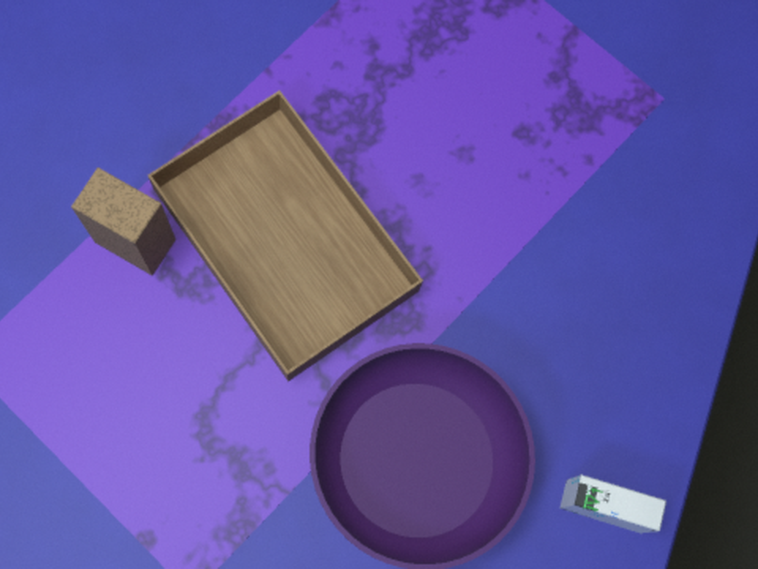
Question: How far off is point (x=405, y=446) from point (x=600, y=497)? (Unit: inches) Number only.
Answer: 5.1

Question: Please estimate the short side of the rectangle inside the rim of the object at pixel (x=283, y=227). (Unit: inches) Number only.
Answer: 4.3

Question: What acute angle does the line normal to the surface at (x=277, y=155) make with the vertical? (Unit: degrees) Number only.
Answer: 0

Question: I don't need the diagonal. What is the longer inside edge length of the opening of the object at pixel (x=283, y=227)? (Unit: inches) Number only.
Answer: 6.6

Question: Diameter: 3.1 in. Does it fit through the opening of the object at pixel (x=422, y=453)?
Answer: Yes.

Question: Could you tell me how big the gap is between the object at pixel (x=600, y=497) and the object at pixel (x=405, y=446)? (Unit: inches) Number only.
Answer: 1.2

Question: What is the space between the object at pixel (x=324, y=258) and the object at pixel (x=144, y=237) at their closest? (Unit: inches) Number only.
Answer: 0.3

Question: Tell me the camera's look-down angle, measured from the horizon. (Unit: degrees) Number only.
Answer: 75

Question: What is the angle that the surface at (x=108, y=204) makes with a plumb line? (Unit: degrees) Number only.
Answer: 90

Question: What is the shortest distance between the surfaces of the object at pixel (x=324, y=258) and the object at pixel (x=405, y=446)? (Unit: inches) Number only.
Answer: 0.9

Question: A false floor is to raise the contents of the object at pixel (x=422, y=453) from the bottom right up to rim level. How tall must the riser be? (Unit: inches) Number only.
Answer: 1.5

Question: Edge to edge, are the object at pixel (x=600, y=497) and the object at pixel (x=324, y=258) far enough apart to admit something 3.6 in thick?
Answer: Yes.

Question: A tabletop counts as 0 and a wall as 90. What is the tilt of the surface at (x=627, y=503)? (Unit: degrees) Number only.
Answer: 0

